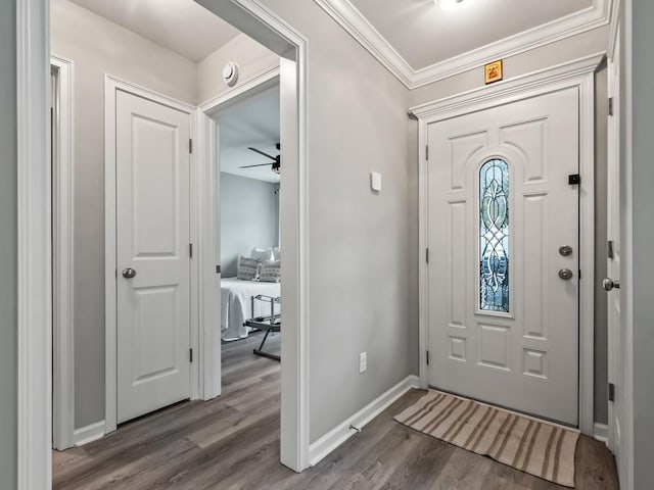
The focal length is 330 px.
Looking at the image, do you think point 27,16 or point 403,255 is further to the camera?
point 403,255

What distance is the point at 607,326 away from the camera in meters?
1.89

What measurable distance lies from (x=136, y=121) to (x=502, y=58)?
8.11 ft

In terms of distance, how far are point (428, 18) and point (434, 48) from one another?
327 millimetres

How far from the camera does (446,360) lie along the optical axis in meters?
2.51

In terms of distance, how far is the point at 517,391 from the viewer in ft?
7.22

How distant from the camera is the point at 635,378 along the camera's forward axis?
3.61ft

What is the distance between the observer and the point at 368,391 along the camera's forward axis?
2180 millimetres

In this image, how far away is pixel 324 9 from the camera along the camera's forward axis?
1.82 metres

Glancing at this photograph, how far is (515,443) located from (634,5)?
2043 millimetres

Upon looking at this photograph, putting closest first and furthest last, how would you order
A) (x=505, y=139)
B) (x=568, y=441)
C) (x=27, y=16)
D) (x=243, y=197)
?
(x=27, y=16), (x=568, y=441), (x=505, y=139), (x=243, y=197)

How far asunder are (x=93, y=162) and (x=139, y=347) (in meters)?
1.19

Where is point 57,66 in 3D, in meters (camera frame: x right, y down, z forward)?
(-1.47, -0.97, 1.83)

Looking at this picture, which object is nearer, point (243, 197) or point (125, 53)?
point (125, 53)

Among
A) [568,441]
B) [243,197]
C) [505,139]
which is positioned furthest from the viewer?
[243,197]

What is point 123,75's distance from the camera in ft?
6.95

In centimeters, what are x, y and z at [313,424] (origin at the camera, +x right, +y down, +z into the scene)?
(-7, 93, 174)

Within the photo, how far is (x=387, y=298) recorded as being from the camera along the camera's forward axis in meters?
2.41

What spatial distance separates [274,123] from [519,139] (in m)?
2.64

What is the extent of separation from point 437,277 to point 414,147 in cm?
104

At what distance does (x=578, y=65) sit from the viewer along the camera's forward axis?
196 centimetres

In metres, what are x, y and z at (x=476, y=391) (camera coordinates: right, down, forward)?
(1.06, 1.04, 2.37)
